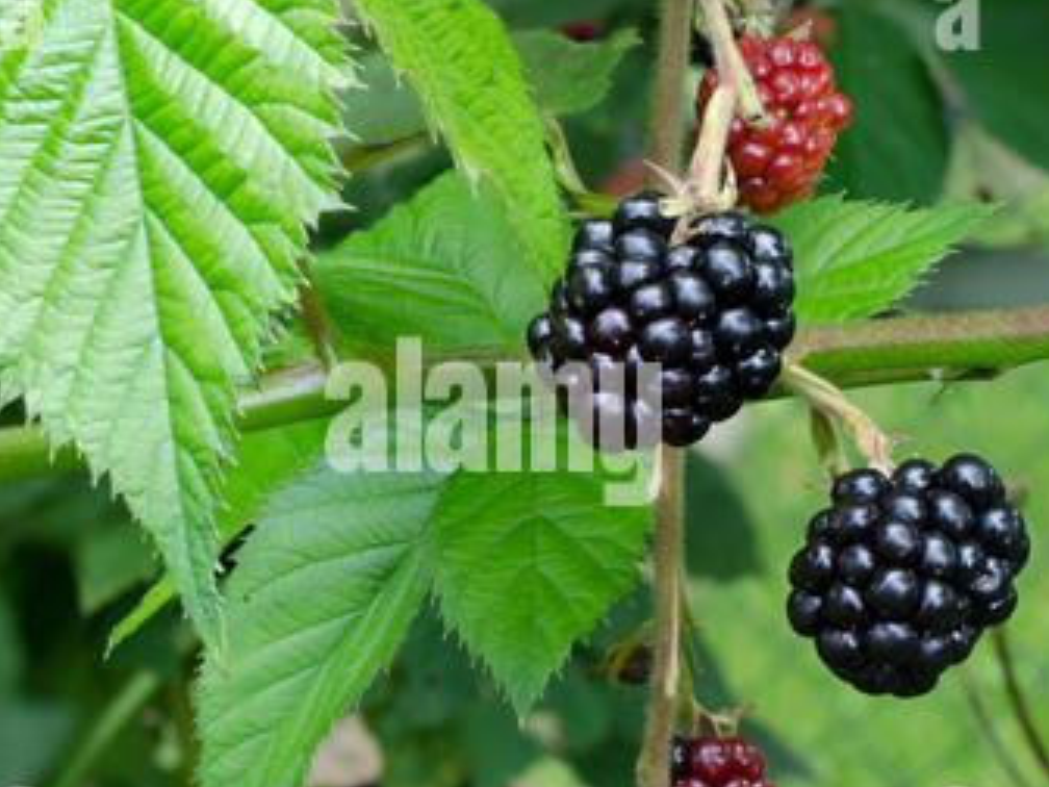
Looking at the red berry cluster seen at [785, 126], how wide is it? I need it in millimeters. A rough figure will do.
Maybe 16 mm.
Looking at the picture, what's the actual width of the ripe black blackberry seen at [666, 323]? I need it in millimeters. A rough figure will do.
It measures about 22 mm.
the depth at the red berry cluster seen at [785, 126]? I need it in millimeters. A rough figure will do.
It's roughly 220 mm from the lens.
